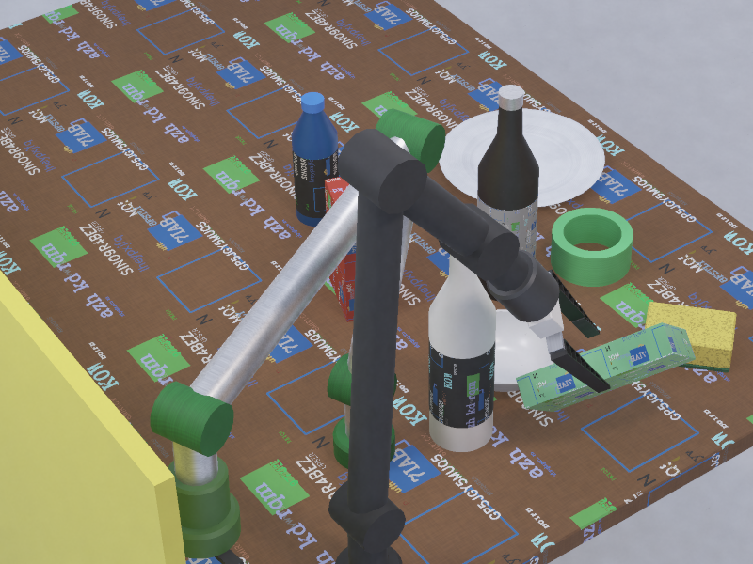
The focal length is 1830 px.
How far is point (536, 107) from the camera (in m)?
2.687
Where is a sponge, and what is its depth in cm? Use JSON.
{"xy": [701, 331], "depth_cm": 224.8}
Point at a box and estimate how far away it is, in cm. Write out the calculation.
Pixel: (610, 366)
Endpoints: (522, 398), (687, 337)
Size in the image = √((687 − 522)² + (398 − 337)²) = 176 px
Real size ≈ 19.8 cm
Distance = focal length × real size / size in the image = 1830 × 19.8 / 176 = 205.9 cm
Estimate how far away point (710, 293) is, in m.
2.363
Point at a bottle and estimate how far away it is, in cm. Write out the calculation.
Pixel: (461, 362)
Endpoints: (429, 353), (494, 353)
Size in the image = 494 − 429 = 65 px
Real size ≈ 7.4 cm
Distance = focal length × real size / size in the image = 1830 × 7.4 / 65 = 208.3 cm
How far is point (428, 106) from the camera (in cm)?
269.4
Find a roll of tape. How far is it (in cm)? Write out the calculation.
Pixel: (591, 261)
Endpoints: (552, 244), (631, 249)
Size in the image = √((631 − 552)² + (249 − 244)²) = 79 px
Real size ≈ 10.1 cm
Distance = focal length × real size / size in the image = 1830 × 10.1 / 79 = 234.0 cm
